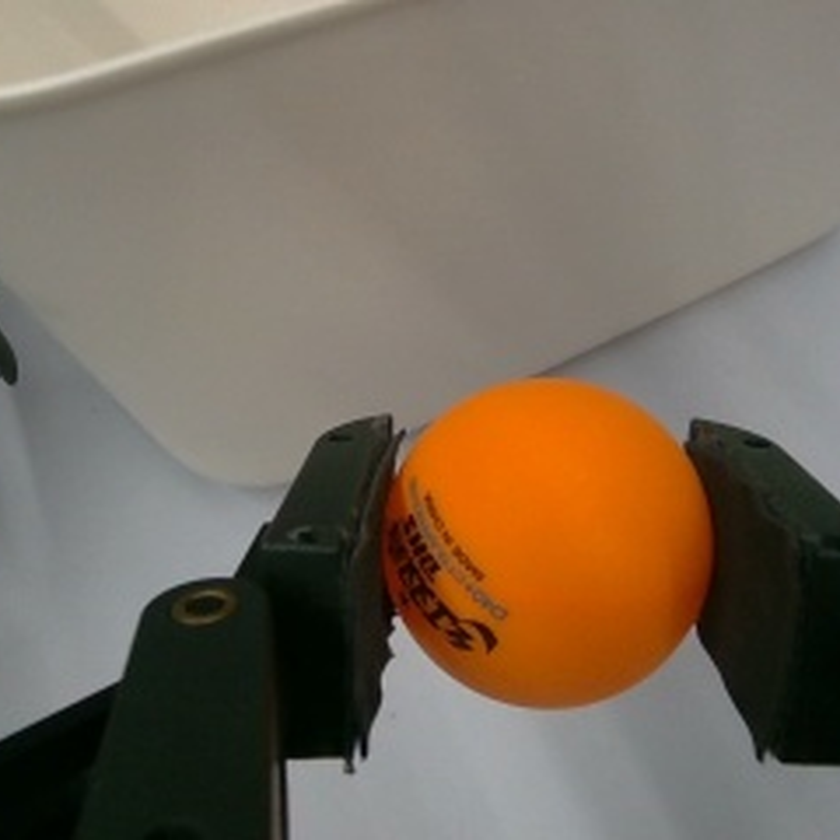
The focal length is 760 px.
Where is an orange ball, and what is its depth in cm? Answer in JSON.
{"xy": [544, 516], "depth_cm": 7.8}
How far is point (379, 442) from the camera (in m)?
0.10
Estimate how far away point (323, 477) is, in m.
0.09
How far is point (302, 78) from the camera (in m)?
0.11
